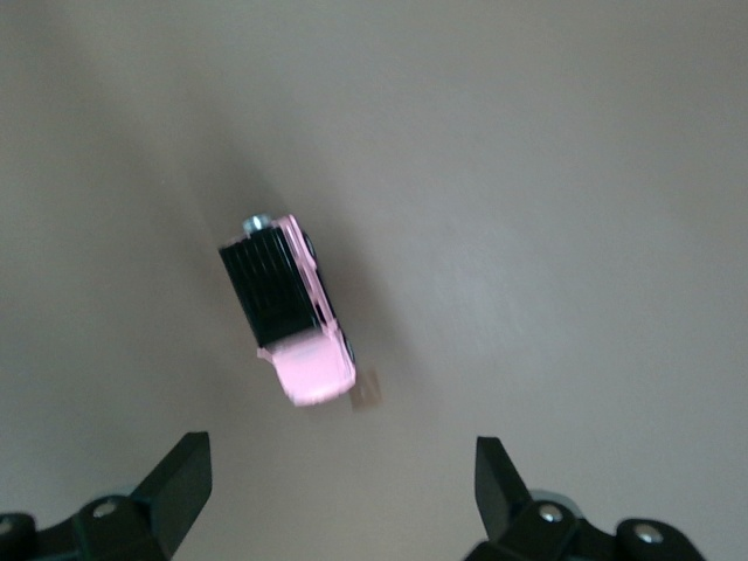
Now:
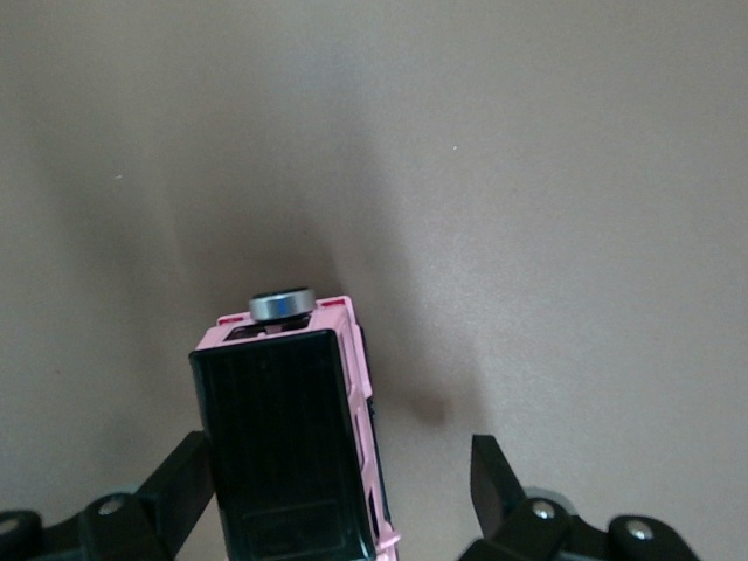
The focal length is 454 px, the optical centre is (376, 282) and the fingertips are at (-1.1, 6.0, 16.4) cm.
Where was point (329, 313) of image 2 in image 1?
[279, 222]
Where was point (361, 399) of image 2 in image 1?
[307, 264]
